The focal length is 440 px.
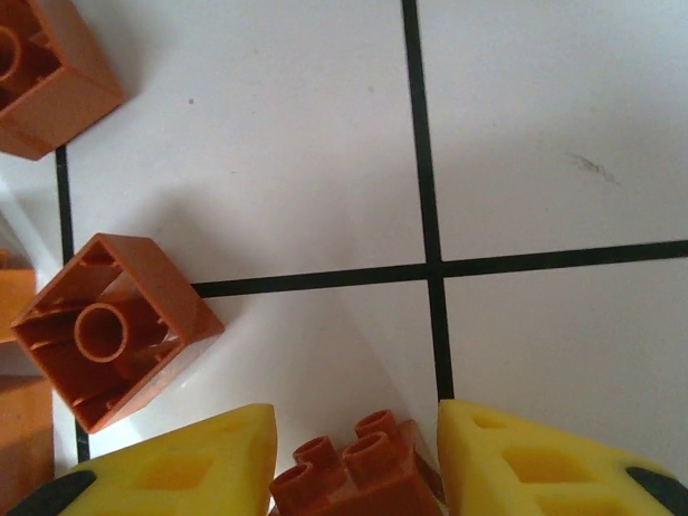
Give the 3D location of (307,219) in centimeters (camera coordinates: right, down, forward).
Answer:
(-0.9, -1.0, 11.1)

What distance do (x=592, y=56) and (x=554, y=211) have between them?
3.6 cm

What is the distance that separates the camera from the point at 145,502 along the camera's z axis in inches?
2.24

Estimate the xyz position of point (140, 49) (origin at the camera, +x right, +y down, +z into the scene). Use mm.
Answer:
(-56, -57, 120)

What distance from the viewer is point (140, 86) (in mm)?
120

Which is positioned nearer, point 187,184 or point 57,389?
point 57,389

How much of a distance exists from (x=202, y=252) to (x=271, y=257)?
0.019 meters

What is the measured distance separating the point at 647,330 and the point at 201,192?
112 mm

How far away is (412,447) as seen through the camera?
8.9 centimetres

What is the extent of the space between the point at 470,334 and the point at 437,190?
0.035 m

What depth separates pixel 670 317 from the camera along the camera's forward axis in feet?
0.315

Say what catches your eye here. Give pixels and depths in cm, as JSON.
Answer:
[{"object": "upturned brick", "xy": [112, 326], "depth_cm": 10.6}, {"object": "orange brick", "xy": [353, 483], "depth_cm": 8.1}]

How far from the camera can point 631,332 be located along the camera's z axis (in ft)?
0.319

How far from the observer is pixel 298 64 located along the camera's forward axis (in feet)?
0.368

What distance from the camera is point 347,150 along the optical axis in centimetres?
10.9

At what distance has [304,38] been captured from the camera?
112 millimetres
